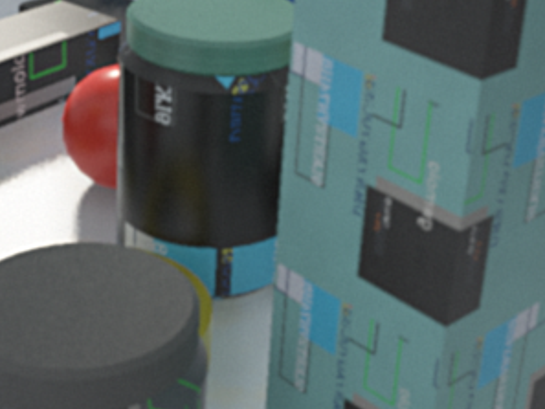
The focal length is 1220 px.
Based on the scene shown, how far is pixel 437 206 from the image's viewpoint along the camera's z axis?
0.29m

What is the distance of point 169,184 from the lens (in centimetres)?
50.3

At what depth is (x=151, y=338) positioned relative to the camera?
0.33 metres

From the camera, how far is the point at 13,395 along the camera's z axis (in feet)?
1.03

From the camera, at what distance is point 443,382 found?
12.42 inches

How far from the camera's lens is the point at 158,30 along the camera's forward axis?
0.48 meters

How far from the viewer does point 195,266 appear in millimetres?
519

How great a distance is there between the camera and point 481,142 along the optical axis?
0.28m
